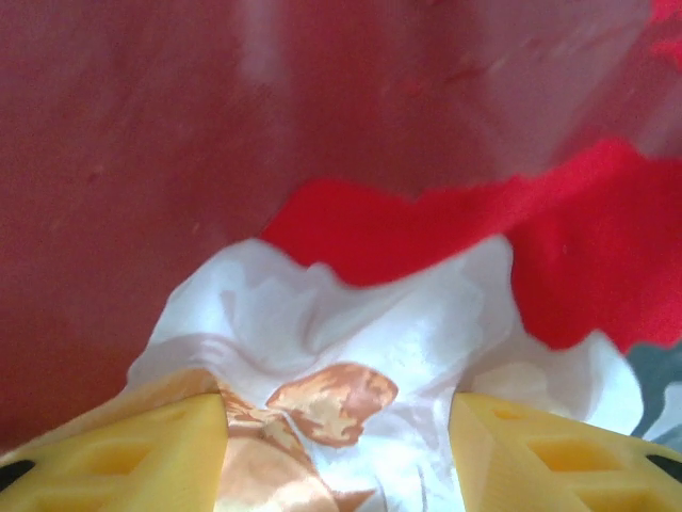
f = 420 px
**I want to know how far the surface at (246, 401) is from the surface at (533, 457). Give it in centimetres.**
5.3

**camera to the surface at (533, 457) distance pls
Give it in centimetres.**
6.4

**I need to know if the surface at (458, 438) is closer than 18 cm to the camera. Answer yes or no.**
yes

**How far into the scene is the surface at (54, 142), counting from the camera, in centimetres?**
6.8

